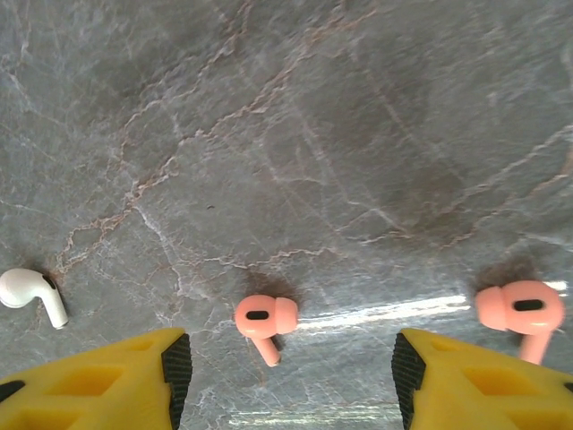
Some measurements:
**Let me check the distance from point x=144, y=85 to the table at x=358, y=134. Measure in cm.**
7.1

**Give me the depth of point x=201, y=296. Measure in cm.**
13.9

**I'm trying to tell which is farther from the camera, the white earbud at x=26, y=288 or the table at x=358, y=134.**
white earbud

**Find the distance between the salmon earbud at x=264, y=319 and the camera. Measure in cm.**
12.0

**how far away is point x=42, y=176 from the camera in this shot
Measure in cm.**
13.5

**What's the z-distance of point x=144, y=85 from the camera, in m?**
0.113

